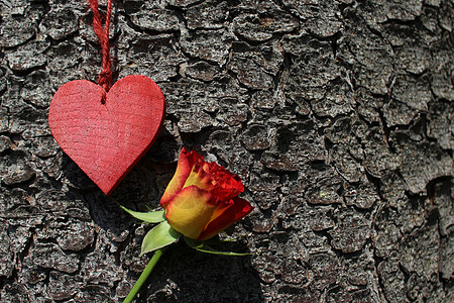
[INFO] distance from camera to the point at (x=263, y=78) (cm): 43.1
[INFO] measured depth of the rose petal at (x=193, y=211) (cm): 37.5
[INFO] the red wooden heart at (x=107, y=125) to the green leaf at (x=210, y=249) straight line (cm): 10.5
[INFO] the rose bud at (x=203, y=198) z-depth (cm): 37.5
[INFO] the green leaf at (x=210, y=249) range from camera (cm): 40.0
